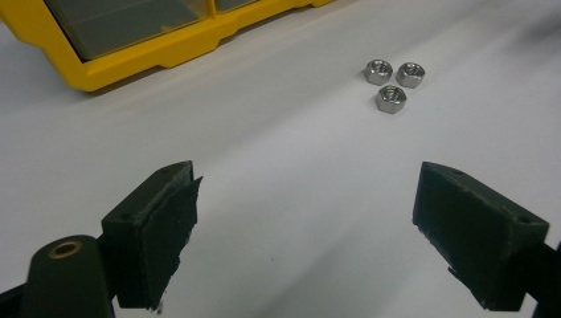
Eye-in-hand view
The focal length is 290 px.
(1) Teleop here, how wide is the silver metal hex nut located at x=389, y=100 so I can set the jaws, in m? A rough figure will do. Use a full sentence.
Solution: To grasp the silver metal hex nut located at x=389, y=100, the gripper must open about 0.02 meters.
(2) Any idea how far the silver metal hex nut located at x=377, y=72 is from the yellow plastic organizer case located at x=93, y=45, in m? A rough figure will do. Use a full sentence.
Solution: distance from the silver metal hex nut located at x=377, y=72 to the yellow plastic organizer case located at x=93, y=45 is roughly 0.24 meters
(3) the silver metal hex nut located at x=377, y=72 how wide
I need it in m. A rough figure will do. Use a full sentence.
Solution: The span of the silver metal hex nut located at x=377, y=72 from edge to edge is 0.02 meters.
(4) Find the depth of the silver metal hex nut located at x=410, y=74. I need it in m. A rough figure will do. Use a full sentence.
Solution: Looking through the camera, the silver metal hex nut located at x=410, y=74 is about 0.26 meters away.
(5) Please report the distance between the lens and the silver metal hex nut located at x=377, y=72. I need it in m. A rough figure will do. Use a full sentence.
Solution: In this image, the depth of the silver metal hex nut located at x=377, y=72 is roughly 0.26 meters.
